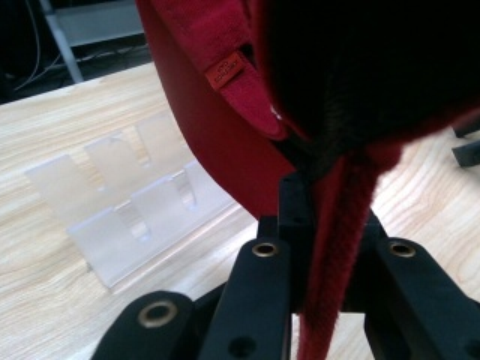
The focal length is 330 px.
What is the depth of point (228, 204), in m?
0.355
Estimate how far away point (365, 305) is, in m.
0.083
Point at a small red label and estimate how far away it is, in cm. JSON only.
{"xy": [222, 71], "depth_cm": 15.2}
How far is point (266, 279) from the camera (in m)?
0.064
